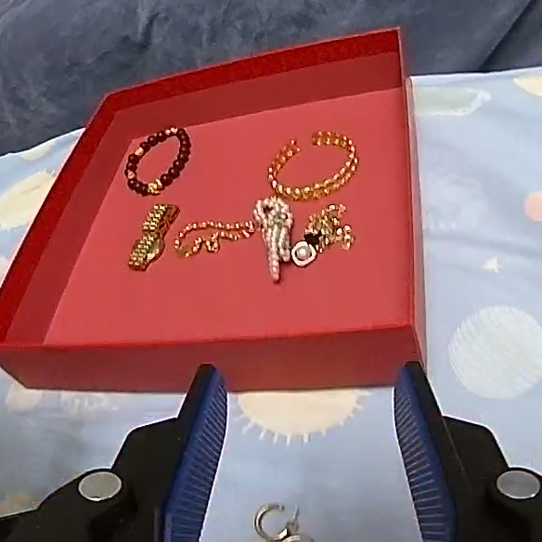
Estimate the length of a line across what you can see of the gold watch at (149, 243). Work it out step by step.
Actual span ≈ 4.8 cm
Edge pixels: (137, 270), (168, 204)
Apparent span = √((168 - 137)² + (270 - 204)²) = 73 px
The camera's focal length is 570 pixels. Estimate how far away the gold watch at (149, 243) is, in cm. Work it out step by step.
Depth = focal length · actual span / apparent span = 570 · 4.8 / 73 = 37.5 cm
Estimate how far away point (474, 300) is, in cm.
27.3
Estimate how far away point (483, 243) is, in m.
0.293
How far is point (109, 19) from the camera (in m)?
0.861
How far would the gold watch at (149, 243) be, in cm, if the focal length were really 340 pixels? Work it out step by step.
Depth = focal length · actual span / apparent span = 340 · 4.8 / 73 = 22.4 cm
